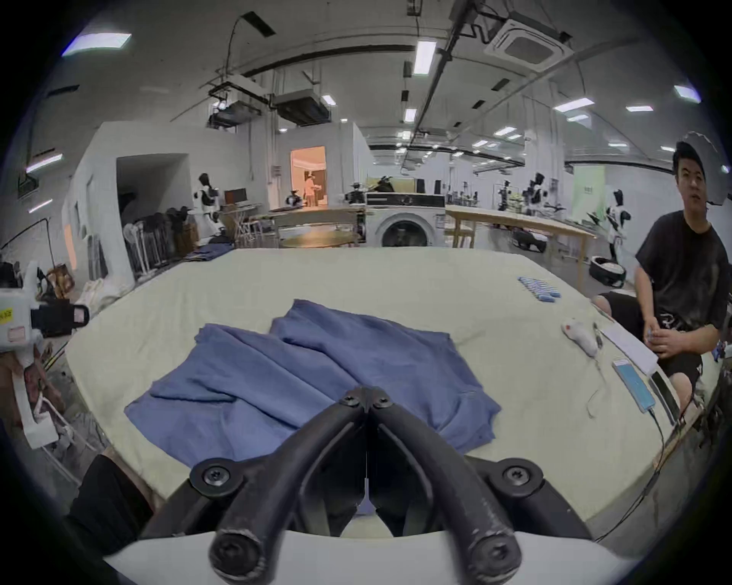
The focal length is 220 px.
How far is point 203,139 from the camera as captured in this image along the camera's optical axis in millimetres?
3308

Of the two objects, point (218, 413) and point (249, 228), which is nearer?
point (218, 413)

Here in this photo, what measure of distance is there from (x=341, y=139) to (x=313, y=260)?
19.835ft

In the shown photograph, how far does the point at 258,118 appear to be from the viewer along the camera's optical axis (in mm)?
4295

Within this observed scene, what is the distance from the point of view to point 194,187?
3485mm

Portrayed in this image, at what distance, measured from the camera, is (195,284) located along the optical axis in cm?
68.4

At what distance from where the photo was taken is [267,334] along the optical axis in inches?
16.49

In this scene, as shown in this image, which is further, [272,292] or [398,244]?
[398,244]

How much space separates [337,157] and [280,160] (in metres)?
1.754

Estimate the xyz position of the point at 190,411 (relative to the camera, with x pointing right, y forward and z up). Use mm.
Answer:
(-266, 225, -181)

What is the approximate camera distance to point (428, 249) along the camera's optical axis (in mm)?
1042

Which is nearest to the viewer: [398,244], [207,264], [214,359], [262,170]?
[214,359]

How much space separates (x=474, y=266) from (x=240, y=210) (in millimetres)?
4861

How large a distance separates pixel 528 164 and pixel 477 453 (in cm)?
747.7

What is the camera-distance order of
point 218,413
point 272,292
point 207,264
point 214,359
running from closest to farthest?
1. point 218,413
2. point 214,359
3. point 272,292
4. point 207,264

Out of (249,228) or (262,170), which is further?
(262,170)

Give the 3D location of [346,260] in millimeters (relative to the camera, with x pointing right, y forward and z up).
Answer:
(-80, 897, 134)

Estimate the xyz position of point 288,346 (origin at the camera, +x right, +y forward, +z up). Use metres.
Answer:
(-0.144, 0.378, -0.099)

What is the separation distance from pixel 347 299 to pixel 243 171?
655.0cm

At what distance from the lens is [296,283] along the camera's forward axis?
0.677 m

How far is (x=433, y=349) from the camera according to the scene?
0.356 metres

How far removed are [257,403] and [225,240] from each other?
391.4cm

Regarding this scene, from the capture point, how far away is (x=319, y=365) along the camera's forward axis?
337 mm
